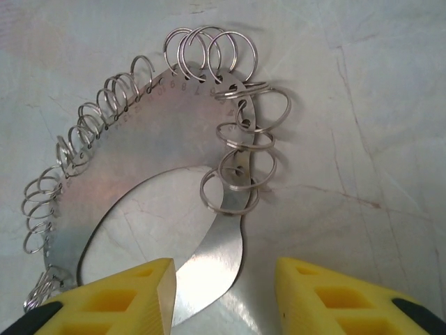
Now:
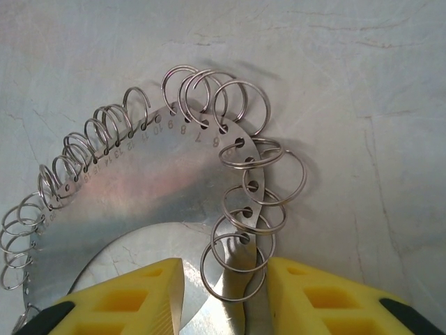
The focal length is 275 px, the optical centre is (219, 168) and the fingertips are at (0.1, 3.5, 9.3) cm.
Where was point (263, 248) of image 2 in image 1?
[257, 177]
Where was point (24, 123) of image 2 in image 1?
[40, 110]
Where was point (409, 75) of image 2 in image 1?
[371, 5]
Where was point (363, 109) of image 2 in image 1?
[334, 41]
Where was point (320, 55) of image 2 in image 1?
[297, 3]
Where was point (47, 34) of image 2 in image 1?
[60, 28]
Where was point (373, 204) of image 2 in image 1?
[347, 117]
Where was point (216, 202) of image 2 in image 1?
[214, 143]
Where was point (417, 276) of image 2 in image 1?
[386, 171]
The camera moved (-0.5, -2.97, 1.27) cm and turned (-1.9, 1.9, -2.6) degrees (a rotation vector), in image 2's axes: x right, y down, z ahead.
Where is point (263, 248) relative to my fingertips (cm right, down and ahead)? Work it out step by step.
Match in image 1: (257, 177)
Lens distortion: small
Without the rotation = (257, 177) rotated by (1.9, -1.9, 2.6) degrees = (247, 169)
Disparity in y = 169 − 248 = -79 px
Pixels from centre = 169 − 168 = 1 px
Depth = (focal length × move down − pixels from centre × move ahead) / disparity = (275 × (-2.97) − 1 × 1.27) / (-79) = (-816.75 − 1.27) / (-79) = -818.02 / (-79) = 10.4 cm
Right of the camera = (x − centre x) × depth / focal length = (263 − 219) × 10.4 / 275 = 1.7 cm
Down from the camera = (y − centre y) × depth / focal length = (248 − 168) × 10.4 / 275 = 3.0 cm
Offset = (right, down, depth) − fingertips = (1.7, 3.0, 10.4) − (0.1, 3.5, 9.3) = (1.6, -0.5, 1.1) cm
If I closed now, would that point be between the fingertips? maybe
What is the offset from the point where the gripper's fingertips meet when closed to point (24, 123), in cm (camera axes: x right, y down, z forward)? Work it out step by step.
Match in image 1: (40, 110)
Lens distortion: small
Without the rotation = (40, 110) rotated by (1.9, -1.9, 2.6) degrees = (28, 90)
Disparity in y = 90 − 123 = -33 px
Pixels from centre = 90 − 168 = -78 px
Depth = (focal length × move down − pixels from centre × move ahead) / disparity = (275 × (-2.97) − (-78) × 1.27) / (-33) = (-816.75 − (-99.06)) / (-33) = -717.69 / (-33) = 21.7 cm
Right of the camera ≈ -15.6 cm
Down from the camera ≈ -3.6 cm
Offset = (right, down, depth) − fingertips = (-15.6, -3.6, 21.7) − (0.1, 3.5, 9.3) = (-15.7, -7.1, 12.4) cm
If I closed now, would that point be between the fingertips? no
